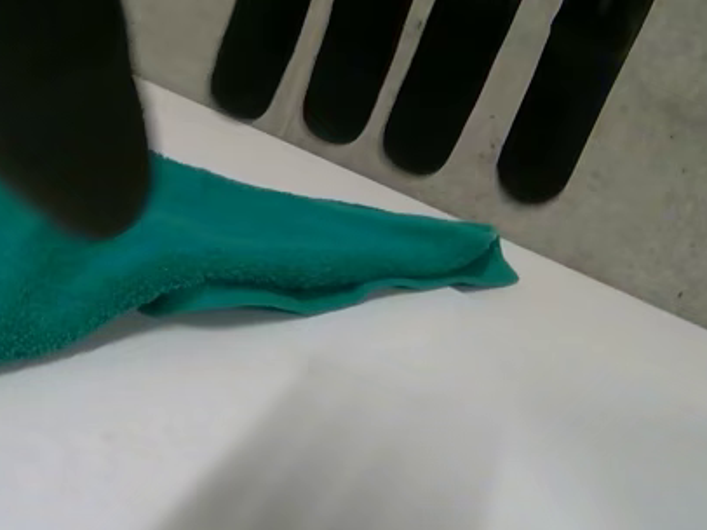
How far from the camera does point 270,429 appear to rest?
0.289 meters

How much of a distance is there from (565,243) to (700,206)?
0.113m

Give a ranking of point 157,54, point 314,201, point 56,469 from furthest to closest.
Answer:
point 157,54
point 314,201
point 56,469

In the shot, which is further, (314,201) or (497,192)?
(497,192)

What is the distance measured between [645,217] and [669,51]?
0.459ft

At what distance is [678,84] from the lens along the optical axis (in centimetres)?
57.0

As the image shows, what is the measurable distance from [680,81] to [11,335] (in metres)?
0.534

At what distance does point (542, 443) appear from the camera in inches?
13.92

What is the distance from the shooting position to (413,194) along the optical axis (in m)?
0.669

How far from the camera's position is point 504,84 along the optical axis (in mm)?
614

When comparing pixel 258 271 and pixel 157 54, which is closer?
pixel 258 271

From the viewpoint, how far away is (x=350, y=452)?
0.970 ft

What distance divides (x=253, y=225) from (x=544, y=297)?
0.251 metres

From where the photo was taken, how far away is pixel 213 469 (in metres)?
0.258

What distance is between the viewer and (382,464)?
0.971 ft

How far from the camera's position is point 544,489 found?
320mm

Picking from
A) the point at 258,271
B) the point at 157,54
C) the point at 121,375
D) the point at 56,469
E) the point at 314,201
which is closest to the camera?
the point at 56,469

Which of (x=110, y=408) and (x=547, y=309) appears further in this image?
(x=547, y=309)

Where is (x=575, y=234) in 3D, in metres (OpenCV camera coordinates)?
(0.199, -0.029, 0.635)

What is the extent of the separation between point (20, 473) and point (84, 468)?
0.069ft

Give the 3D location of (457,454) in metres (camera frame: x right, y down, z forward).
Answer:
(0.046, 0.085, 0.321)

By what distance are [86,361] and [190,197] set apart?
149 mm

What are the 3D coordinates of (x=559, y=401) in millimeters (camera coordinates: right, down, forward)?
(115, 76, 401)
